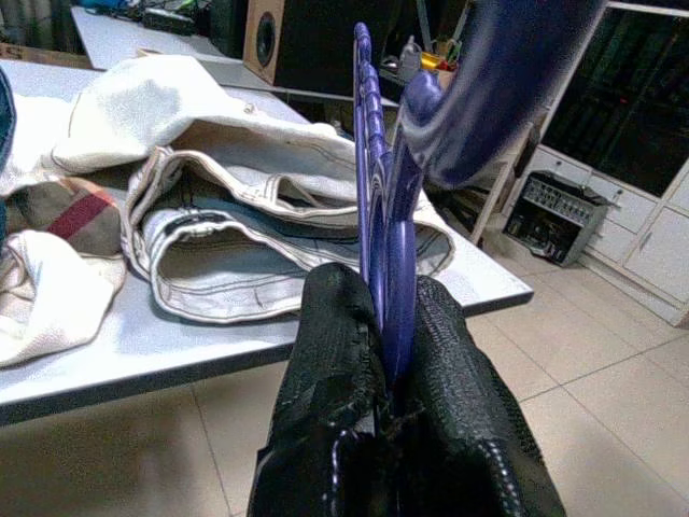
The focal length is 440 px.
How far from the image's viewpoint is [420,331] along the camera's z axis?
7.0 cm

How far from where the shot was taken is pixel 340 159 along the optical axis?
381 mm

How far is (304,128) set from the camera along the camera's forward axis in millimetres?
360

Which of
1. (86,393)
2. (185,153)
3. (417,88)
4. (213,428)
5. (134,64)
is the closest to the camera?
(417,88)

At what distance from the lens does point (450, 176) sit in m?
0.056

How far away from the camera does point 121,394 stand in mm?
244

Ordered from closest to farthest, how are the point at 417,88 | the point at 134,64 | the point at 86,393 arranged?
the point at 417,88 < the point at 86,393 < the point at 134,64

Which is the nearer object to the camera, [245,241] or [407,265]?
[407,265]

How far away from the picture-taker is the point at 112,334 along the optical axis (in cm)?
26.4

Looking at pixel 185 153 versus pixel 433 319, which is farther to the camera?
pixel 185 153

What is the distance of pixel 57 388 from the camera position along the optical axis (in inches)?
8.89

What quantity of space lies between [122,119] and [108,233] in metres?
0.170

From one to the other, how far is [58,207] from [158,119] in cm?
11.8

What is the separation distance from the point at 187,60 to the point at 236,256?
0.268 meters

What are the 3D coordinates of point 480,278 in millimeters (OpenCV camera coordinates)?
(139, 25, 436)

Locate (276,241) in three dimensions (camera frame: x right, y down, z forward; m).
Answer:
(-0.044, -0.008, 0.297)

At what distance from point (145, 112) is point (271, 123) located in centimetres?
13.3

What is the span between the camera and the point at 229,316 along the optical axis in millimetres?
285

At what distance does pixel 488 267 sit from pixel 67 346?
37.6cm

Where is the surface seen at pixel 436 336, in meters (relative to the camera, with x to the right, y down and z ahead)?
(0.015, 0.013, 0.068)

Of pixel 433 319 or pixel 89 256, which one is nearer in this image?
pixel 433 319

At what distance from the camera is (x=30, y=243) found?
10.31 inches

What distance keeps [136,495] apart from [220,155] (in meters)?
0.773
